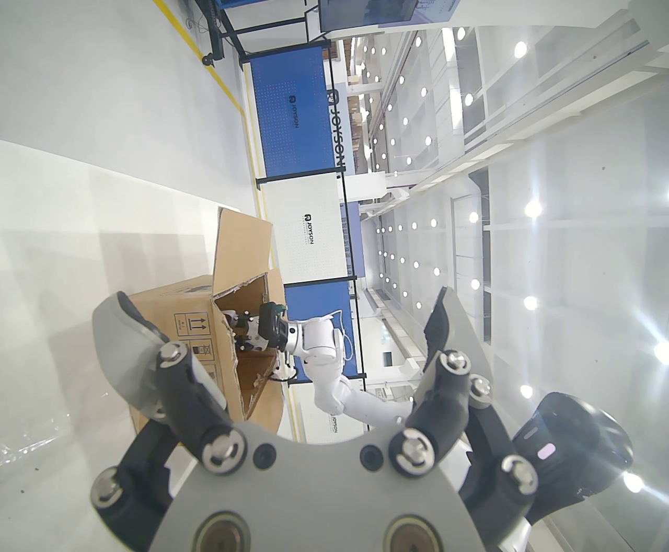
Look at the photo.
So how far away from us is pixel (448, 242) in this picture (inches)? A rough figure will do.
It's 212 in away.

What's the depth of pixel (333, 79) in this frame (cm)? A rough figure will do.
It's 291 cm away.

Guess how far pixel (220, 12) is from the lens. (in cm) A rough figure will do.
About 214 cm from the camera.

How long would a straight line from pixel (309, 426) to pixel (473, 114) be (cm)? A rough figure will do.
Close to 582 cm.

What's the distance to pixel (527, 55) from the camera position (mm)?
The depth is 2943 mm.

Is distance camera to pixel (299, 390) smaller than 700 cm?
Yes

